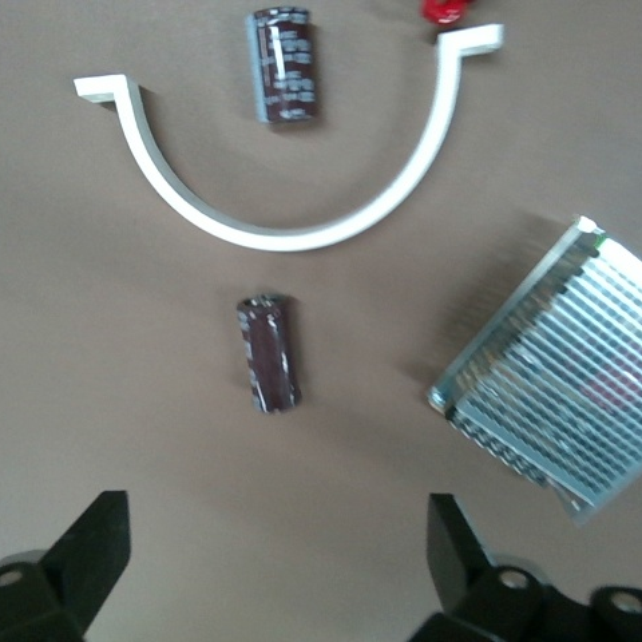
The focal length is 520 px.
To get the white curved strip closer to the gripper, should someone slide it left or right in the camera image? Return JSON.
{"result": "left"}

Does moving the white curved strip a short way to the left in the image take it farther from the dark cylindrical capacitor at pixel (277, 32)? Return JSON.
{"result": "no"}

